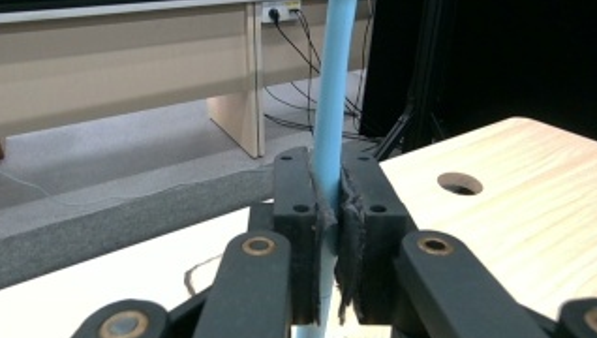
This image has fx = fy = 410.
(1) How much extra depth does the spot at (x=173, y=145) have over the spot at (x=383, y=224)? (in meters) No need to be exact.
Solution: Approx. 1.94 m.
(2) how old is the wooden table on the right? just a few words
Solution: can't tell from a photo
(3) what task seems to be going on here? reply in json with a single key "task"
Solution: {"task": "gripping a light blue rod upright between the gripper's jaws"}
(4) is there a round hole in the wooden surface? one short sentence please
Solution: yes, there's a round hole in it.
